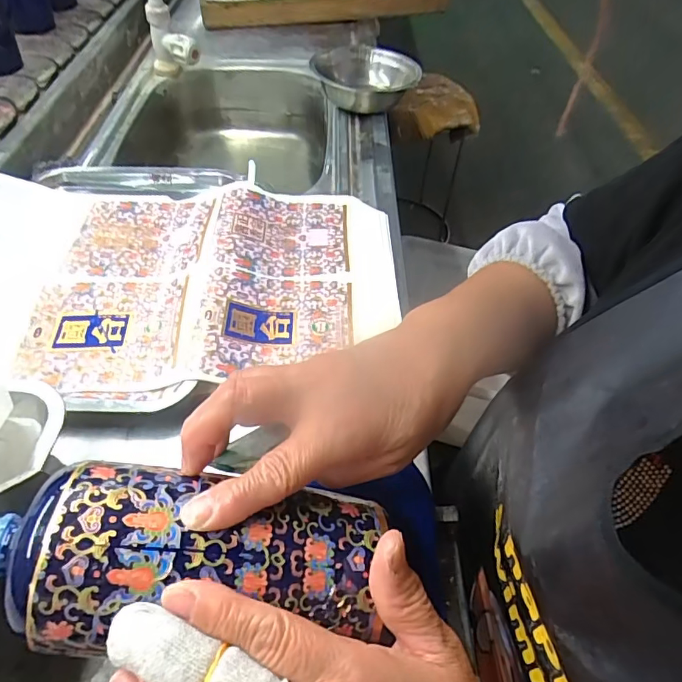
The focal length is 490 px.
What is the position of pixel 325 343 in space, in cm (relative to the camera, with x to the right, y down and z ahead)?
(-1.5, 0.3, 44.3)

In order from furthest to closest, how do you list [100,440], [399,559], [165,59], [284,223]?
[165,59] > [284,223] > [100,440] > [399,559]

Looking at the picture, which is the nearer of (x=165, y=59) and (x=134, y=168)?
(x=134, y=168)

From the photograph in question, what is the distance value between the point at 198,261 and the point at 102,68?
653mm

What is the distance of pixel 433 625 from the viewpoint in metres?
0.200

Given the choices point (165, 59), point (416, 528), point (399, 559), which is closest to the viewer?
point (399, 559)

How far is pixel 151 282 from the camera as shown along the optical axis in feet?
1.627

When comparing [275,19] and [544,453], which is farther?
[275,19]

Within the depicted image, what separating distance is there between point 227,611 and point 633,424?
0.174 m

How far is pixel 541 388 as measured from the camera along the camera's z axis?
266 millimetres

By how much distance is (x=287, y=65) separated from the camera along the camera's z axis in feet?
3.011

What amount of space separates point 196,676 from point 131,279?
1.336 feet

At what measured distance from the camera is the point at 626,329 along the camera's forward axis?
0.236 metres

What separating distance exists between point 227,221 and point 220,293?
110 mm

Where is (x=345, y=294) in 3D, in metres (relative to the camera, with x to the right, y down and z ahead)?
(0.004, -0.045, 0.484)

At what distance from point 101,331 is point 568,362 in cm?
39.0

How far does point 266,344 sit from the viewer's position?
17.32 inches

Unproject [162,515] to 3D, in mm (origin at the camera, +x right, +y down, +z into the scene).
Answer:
(-77, 75, 206)

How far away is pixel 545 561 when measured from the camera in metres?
0.183

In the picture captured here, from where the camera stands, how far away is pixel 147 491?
0.700 ft

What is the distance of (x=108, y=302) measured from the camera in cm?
47.2

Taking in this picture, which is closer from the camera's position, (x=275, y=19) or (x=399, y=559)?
(x=399, y=559)

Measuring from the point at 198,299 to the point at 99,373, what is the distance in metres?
0.108
